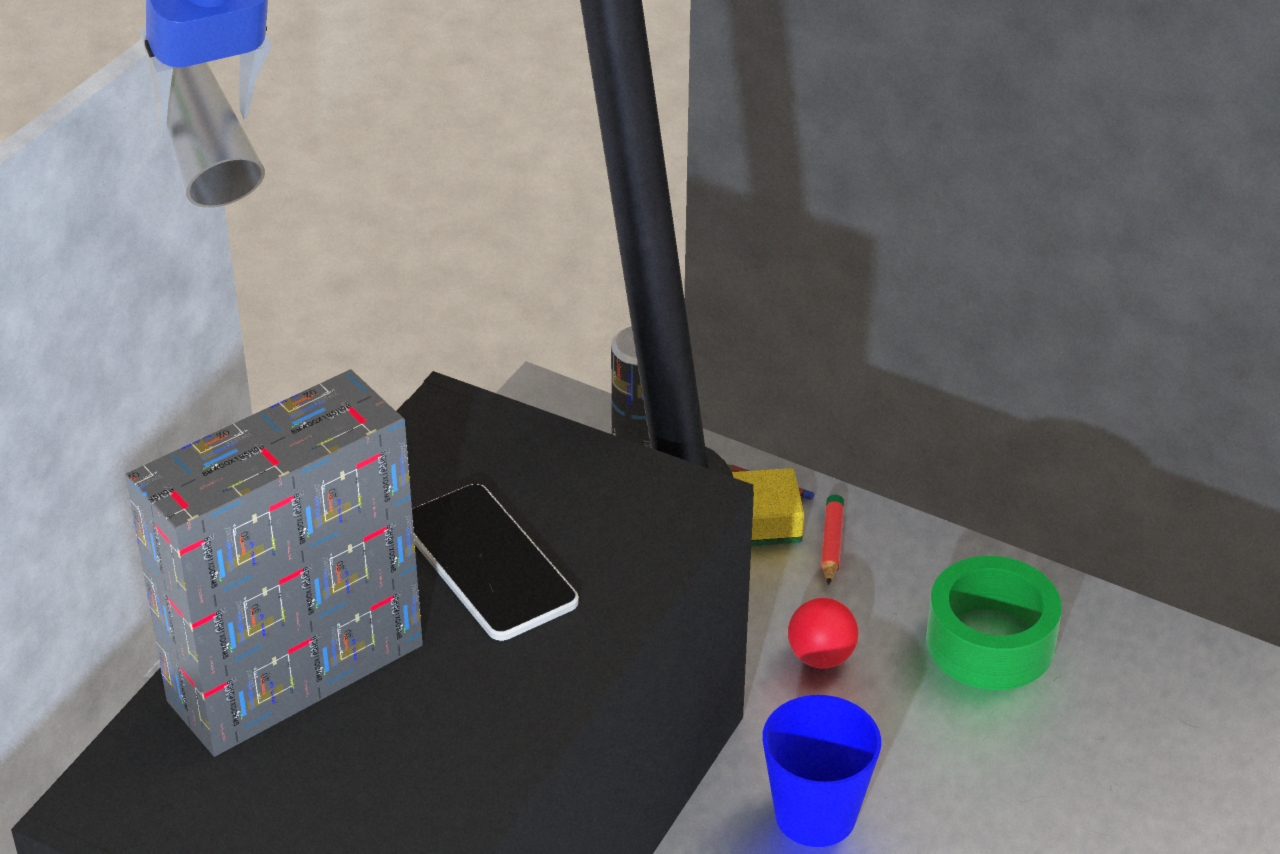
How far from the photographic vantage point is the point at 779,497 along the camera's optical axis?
2.07 meters

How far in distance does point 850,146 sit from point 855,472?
0.41 meters

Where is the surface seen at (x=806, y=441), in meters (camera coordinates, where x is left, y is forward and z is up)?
(-0.178, 2.614, -0.016)

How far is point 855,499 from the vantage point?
2.12 meters

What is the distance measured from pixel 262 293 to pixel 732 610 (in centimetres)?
181.4

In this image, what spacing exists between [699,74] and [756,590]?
0.60 metres

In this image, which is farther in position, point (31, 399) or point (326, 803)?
point (31, 399)

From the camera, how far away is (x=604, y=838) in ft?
5.62

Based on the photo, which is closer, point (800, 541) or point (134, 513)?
point (134, 513)

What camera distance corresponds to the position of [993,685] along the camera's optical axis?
195.2 cm

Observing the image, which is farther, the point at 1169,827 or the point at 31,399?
the point at 31,399

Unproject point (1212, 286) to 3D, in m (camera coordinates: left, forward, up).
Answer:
(-0.522, 2.225, 0.128)

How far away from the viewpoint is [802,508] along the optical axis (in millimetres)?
2065

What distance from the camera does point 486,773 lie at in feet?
5.15

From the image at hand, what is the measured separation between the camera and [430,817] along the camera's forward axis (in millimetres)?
1544

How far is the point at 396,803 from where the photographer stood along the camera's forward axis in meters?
1.55

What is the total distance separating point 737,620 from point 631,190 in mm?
348
